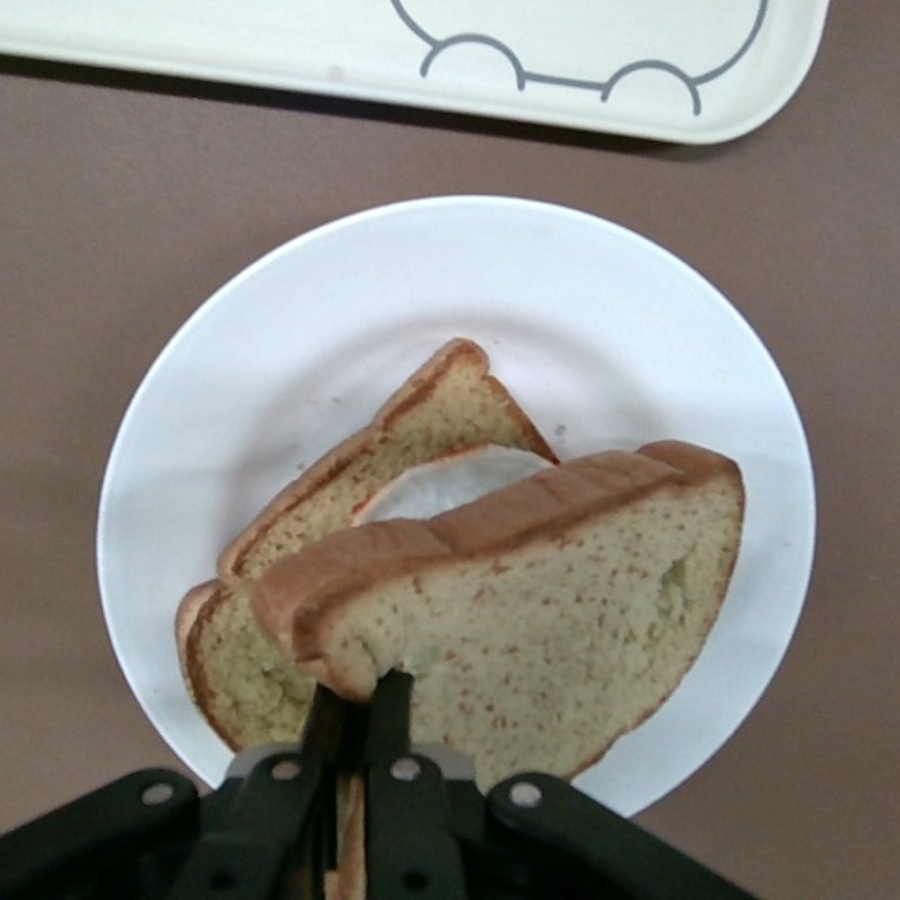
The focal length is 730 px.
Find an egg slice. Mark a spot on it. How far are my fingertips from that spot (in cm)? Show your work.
Where the fingertips would meet: pixel (367, 717), depth: about 16.4 cm
Egg slice: pixel (437, 486), depth: about 22.0 cm
Ahead = object depth - fingertip depth = 22.0 - 16.4 = 5.6 cm
Right of the fingertips: about 1.8 cm
Down from the fingertips: about -5.0 cm
Total distance = sqrt(ahead^2 + right^2 + down^2) = sqrt(5.6^2 + 1.8^2 + (-5.0)^2) = 7.7 cm
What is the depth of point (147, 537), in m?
0.22
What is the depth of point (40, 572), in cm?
25.2
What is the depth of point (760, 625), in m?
0.24
